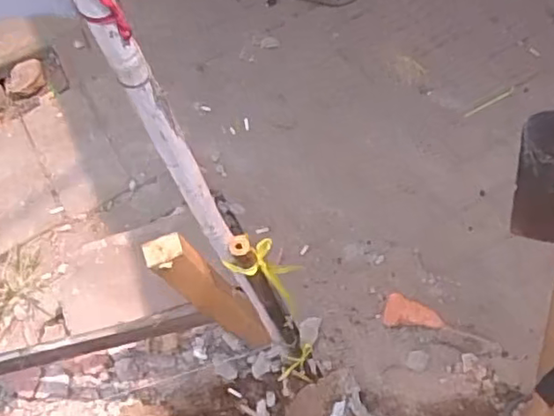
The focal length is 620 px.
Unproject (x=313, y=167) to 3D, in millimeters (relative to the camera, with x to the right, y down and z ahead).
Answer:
(92, -102, 1545)

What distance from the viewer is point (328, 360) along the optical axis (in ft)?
4.243

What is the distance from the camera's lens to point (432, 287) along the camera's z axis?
1.330 meters

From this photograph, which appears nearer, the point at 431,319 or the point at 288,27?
the point at 431,319

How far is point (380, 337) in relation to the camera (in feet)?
4.308

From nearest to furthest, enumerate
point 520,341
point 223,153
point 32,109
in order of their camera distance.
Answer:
point 520,341 < point 223,153 < point 32,109

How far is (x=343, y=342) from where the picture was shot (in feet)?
4.295

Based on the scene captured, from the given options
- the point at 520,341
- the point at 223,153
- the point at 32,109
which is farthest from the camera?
the point at 32,109

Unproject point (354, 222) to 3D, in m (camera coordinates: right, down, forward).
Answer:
(0.179, 0.034, 1.433)

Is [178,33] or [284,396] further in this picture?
[178,33]

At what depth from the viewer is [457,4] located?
1.687 metres

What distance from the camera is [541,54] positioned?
159.3cm

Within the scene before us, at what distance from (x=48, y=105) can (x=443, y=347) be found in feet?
3.963

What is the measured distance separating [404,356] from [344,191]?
16.46 inches

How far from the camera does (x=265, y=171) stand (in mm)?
1544

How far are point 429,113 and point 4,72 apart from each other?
46.31 inches

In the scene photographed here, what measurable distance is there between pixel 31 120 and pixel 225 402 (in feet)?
3.073

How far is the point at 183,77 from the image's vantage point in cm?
167.7

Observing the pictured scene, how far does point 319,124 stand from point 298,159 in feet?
0.380

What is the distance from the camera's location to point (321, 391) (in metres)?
1.208

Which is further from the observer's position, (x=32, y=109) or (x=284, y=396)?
(x=32, y=109)

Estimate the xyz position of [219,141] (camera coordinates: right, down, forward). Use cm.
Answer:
(-14.5, -16.9, 157.8)

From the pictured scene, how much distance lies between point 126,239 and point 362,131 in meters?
0.640
